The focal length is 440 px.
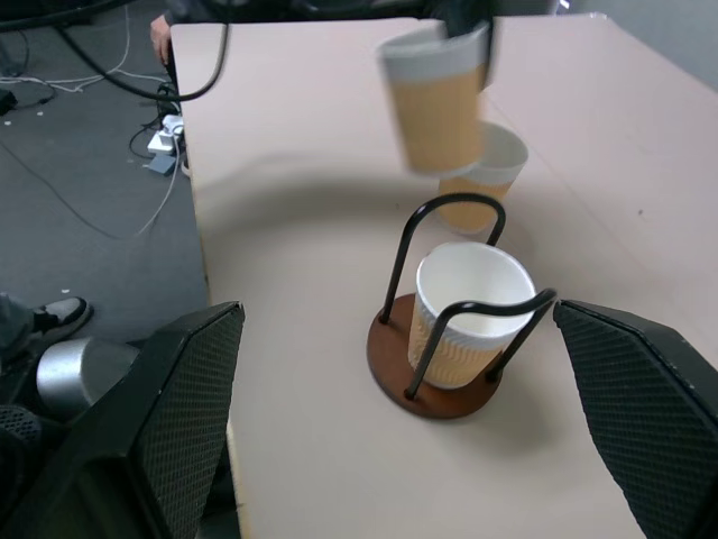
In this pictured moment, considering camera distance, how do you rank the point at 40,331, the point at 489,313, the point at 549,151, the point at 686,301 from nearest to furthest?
the point at 489,313 < the point at 686,301 < the point at 549,151 < the point at 40,331

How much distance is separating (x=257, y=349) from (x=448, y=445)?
0.151 metres

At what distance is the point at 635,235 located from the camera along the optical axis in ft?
1.460

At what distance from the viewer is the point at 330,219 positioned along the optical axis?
42.4cm

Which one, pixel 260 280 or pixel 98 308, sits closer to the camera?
pixel 260 280

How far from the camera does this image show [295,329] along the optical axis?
34.5 cm

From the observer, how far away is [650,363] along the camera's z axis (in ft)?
0.233

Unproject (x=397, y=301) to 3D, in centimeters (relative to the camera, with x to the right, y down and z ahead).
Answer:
(3.6, 2.5, 35.9)

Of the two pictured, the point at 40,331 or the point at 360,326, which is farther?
the point at 40,331

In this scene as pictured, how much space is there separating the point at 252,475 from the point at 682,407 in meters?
0.265

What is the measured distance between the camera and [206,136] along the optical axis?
0.491 meters

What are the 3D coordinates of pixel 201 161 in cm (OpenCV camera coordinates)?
(-16.0, -11.5, 46.4)

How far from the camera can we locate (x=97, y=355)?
0.437 metres

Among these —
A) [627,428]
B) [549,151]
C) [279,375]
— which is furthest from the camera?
[549,151]

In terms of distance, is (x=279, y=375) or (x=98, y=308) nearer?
(x=279, y=375)

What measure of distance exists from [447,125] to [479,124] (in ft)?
0.095

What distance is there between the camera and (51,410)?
1.316 ft

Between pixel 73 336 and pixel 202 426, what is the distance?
1343mm

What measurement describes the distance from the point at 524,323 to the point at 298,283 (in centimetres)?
19.1

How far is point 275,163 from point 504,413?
1.072ft

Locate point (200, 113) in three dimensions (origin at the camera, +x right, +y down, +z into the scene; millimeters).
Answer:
(-179, -183, 516)

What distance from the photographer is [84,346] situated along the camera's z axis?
430mm

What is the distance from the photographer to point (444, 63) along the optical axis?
247 millimetres
